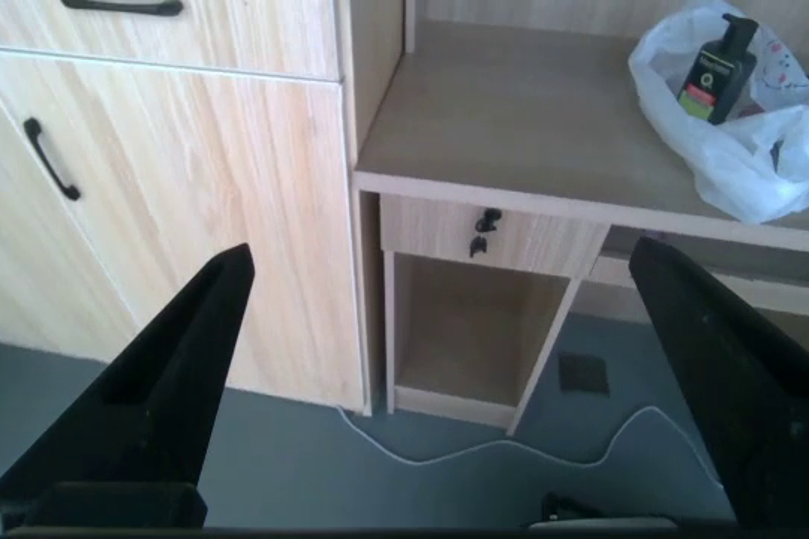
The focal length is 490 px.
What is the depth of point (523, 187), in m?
0.580
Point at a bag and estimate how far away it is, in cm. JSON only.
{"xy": [758, 156], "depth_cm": 51.6}
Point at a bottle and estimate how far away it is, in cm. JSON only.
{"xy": [725, 62], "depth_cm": 59.8}
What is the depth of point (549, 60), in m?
0.771
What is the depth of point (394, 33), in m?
0.700
